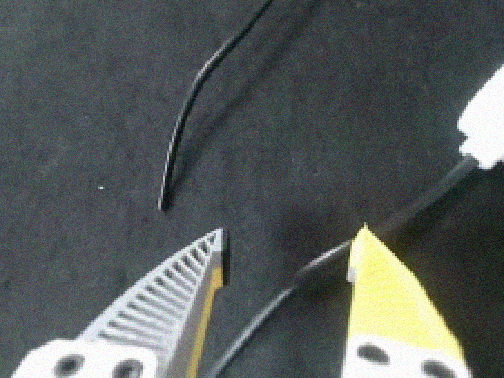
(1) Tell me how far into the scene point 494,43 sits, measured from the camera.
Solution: 14.0 cm
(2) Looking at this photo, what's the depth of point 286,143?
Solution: 15.8 cm
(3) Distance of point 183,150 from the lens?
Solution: 17.3 cm
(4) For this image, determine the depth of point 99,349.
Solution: 7.4 cm
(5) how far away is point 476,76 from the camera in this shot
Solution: 14.0 cm
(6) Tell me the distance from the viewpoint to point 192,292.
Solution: 9.7 cm
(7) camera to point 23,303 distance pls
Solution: 18.3 cm
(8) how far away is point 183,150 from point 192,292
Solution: 8.9 cm
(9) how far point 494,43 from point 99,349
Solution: 17.0 cm
